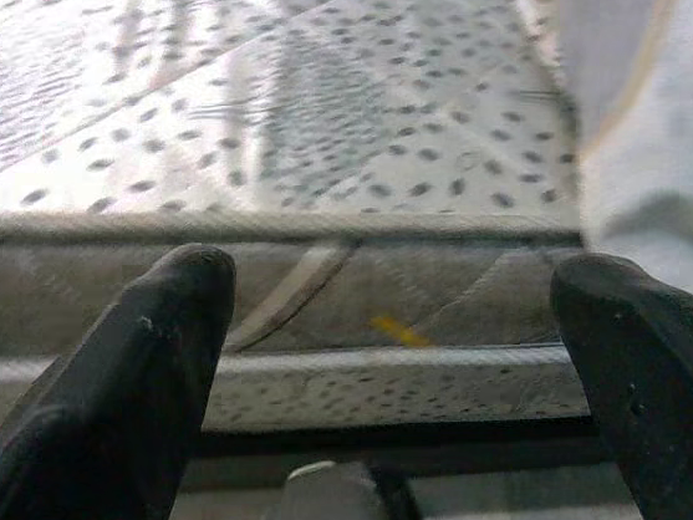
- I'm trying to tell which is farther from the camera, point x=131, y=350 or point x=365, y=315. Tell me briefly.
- Point x=365, y=315 is further.
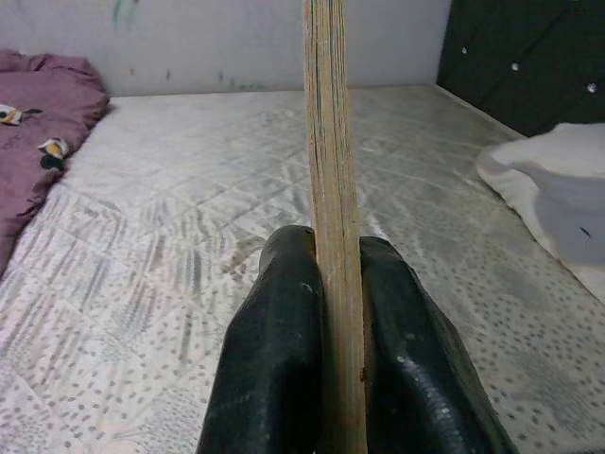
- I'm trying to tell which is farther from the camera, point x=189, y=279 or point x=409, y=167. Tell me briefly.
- Point x=409, y=167 is further.
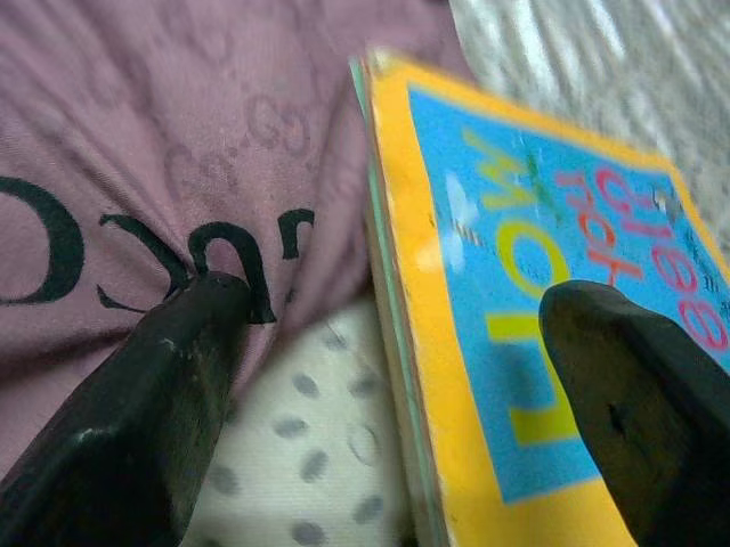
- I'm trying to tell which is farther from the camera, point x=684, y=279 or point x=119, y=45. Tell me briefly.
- Point x=684, y=279 is further.
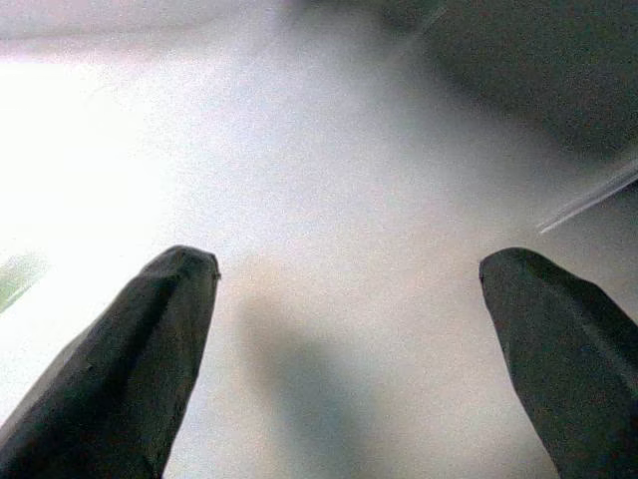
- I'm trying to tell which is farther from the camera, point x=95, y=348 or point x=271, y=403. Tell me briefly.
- Point x=271, y=403 is further.
